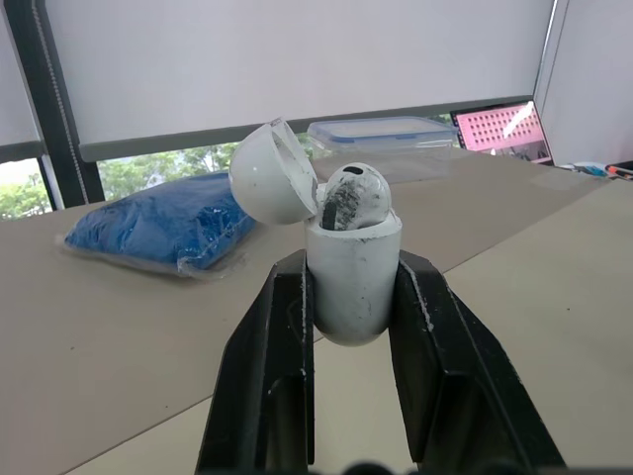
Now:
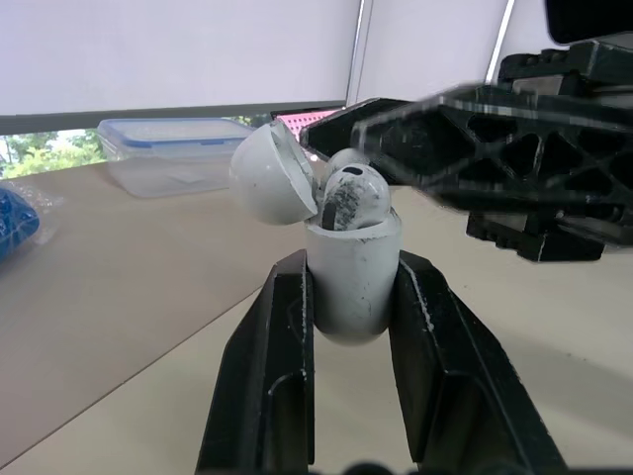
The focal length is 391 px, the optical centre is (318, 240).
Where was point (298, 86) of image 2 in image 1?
[479, 85]
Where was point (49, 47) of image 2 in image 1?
[269, 66]
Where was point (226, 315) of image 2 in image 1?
hidden
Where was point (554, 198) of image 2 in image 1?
moved
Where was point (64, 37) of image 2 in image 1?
[280, 56]
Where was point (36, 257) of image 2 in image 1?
[270, 229]
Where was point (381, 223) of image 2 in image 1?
moved
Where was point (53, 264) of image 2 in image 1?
[284, 235]
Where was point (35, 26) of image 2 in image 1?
[261, 50]
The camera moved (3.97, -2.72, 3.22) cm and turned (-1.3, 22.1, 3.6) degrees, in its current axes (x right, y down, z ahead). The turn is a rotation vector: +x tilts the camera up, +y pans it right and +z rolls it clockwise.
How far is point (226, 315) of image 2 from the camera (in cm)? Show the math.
Match in image 1: hidden, so can't triangulate
Depth ≈ 28.6 cm
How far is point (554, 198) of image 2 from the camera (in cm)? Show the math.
Match in image 1: it moved, so can't triangulate
Depth ≈ 8.4 cm
